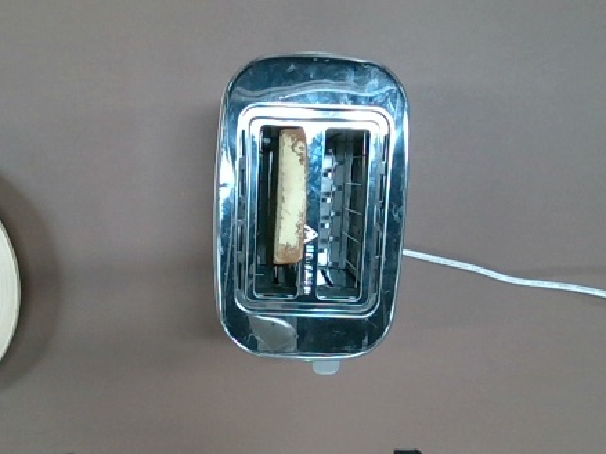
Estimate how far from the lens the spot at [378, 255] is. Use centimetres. 45.0 cm
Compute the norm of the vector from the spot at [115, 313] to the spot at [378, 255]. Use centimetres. 33.7 cm
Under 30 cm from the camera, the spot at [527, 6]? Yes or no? no
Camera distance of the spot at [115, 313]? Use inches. 24.2 in
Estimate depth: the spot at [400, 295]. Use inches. 24.9 in
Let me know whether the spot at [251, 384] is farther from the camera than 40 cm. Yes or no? yes
